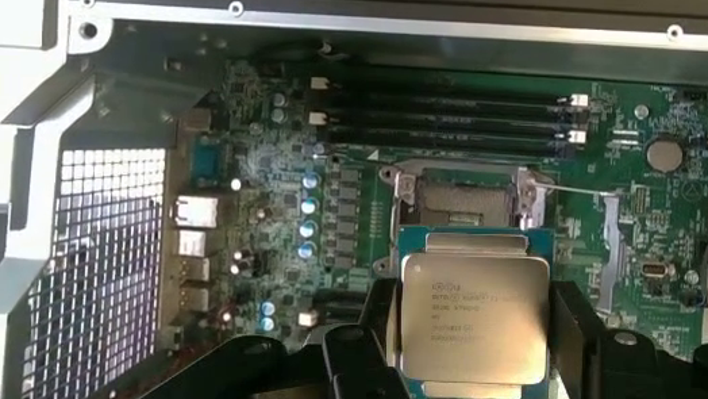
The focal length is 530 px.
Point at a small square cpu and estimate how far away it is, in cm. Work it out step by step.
Position in the image: (474, 284)
Edge pixels: (473, 398), (475, 229)
Apparent span = √((475 − 473)² + (398 − 229)²) = 169 px
Real span ≈ 4.4 cm
Distance = focal length × real span / apparent span = 530 × 4.4 / 169 = 13.8 cm
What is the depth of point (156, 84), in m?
0.230
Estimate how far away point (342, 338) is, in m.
0.105
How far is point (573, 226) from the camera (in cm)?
31.4
